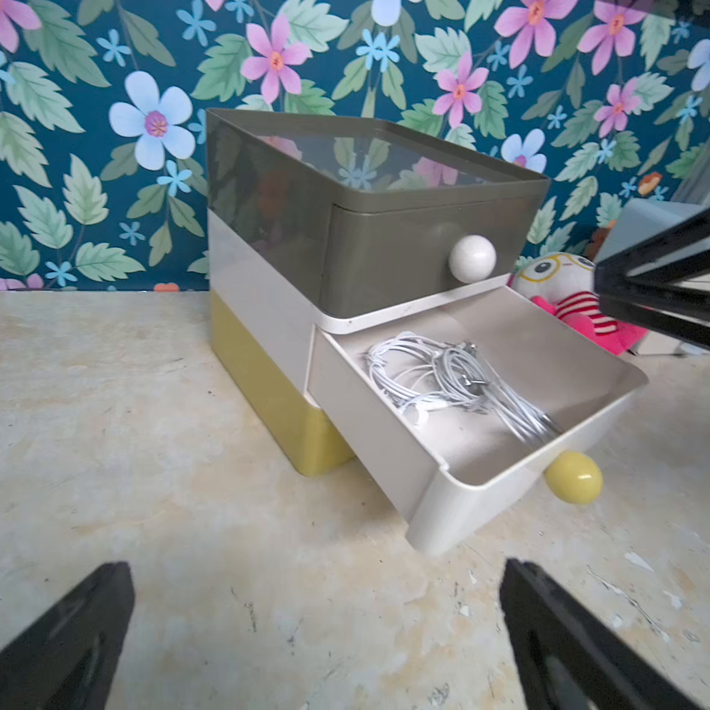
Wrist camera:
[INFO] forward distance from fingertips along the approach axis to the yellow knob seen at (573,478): 10.5 cm
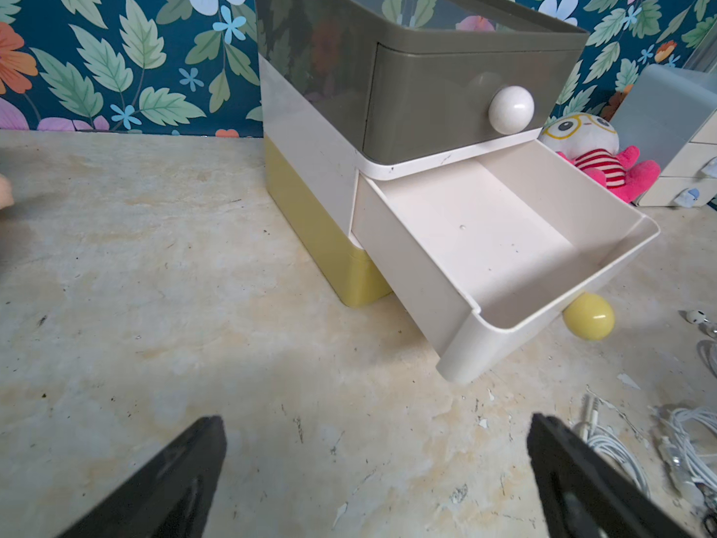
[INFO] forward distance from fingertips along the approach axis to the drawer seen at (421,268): 9.9 cm
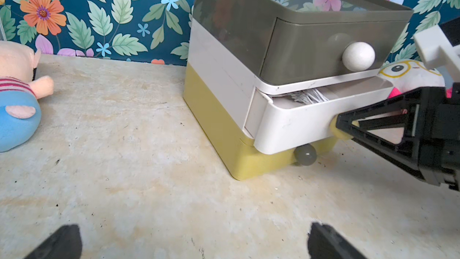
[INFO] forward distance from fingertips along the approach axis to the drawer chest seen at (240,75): 20.7 cm
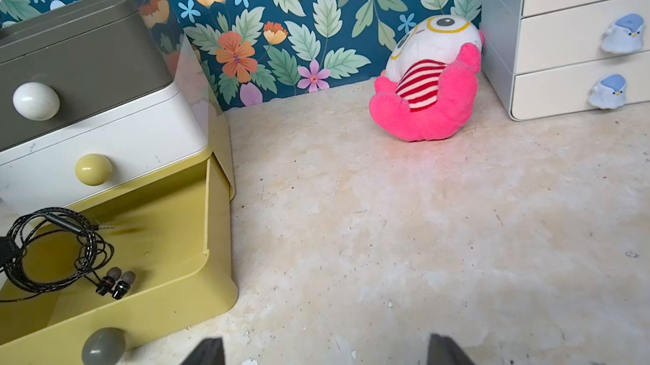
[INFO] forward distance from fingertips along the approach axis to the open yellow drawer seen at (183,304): 13.1 cm
